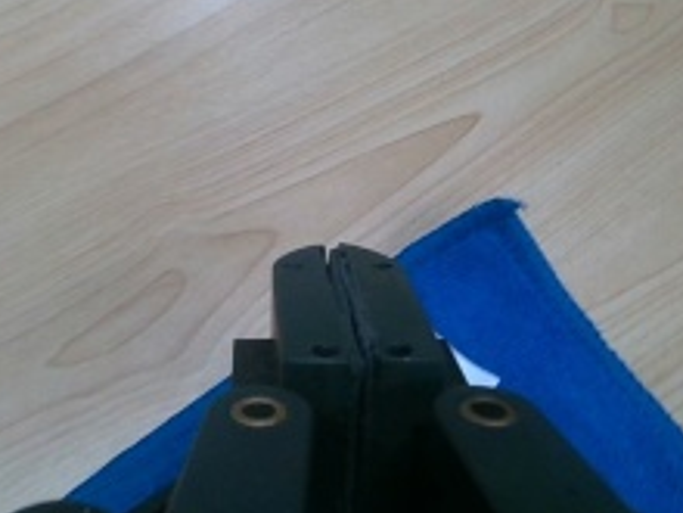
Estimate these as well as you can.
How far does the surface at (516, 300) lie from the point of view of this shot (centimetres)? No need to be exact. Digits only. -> 17
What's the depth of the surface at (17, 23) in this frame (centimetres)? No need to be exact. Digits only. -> 18
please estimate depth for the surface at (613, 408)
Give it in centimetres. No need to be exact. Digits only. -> 16
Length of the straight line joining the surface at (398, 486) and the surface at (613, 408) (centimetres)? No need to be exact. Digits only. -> 9
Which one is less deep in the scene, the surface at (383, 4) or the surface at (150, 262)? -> surface at (150, 262)
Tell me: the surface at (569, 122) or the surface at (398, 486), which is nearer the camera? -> surface at (398, 486)
